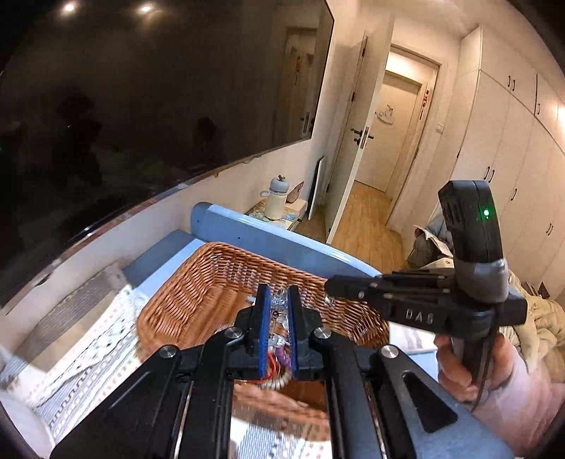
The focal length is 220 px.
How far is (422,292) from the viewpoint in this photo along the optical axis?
0.128m

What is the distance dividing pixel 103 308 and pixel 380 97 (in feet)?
12.401

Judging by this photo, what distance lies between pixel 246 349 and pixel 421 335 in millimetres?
370

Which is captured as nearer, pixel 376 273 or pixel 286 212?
pixel 376 273

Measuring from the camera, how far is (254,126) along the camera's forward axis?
373 mm

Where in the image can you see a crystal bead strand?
(279, 320)

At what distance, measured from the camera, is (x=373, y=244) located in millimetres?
1983

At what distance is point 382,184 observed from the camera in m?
3.291

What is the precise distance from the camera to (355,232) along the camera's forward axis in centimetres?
209.8

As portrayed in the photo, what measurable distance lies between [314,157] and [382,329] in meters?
1.522

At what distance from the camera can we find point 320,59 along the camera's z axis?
54.7cm

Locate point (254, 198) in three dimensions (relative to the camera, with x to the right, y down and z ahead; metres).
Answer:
(-0.097, -0.136, 0.780)

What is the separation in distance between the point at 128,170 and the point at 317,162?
1.797m

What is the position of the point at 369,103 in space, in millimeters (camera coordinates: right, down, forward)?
(601, -888, 1183)

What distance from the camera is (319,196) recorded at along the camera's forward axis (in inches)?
87.11

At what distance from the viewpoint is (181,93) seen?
185 mm

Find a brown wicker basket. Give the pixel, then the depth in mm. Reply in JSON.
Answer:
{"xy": [198, 293], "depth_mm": 289}

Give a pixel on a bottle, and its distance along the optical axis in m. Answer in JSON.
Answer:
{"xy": [275, 198], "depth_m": 0.747}

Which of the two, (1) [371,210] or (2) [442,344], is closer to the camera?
(2) [442,344]

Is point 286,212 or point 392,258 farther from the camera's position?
point 392,258
